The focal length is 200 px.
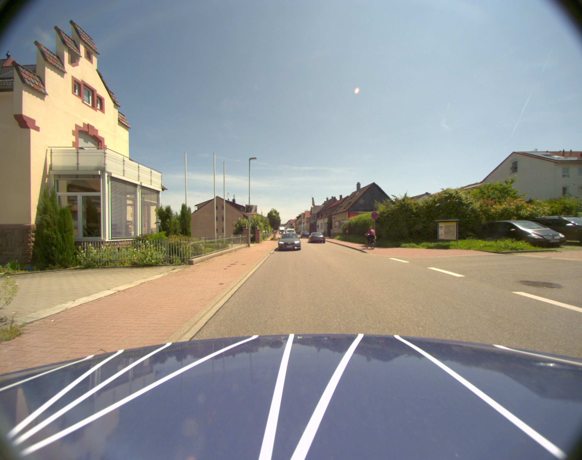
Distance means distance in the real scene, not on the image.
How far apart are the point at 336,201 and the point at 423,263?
171 ft

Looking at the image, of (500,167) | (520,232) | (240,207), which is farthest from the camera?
(240,207)

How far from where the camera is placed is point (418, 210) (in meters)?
15.5

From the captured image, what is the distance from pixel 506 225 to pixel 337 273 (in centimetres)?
1491

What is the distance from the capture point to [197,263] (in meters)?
9.23

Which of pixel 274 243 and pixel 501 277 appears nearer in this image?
pixel 501 277

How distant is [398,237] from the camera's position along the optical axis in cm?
1634

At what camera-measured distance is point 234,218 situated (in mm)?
50730

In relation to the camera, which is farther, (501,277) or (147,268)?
(147,268)

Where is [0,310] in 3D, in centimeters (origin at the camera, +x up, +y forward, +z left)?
(-112, 292, 417)

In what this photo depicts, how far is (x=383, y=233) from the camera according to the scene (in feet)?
57.0

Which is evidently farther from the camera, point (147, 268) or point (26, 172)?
point (26, 172)

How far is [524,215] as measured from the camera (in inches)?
566

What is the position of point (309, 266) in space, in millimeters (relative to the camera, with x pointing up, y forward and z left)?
(-1564, 9215, -766)

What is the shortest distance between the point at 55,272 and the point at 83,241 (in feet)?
5.37

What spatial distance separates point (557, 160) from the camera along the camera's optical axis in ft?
95.7

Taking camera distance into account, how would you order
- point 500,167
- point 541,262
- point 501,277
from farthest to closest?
point 500,167, point 541,262, point 501,277

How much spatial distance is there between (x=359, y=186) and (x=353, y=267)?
34.8 metres

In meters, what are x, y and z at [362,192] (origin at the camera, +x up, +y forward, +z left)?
(7.17, 36.78, -12.62)

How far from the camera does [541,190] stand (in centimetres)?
3079

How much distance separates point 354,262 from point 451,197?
990 cm

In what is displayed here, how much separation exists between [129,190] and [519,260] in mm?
20819

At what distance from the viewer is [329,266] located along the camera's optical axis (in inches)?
356
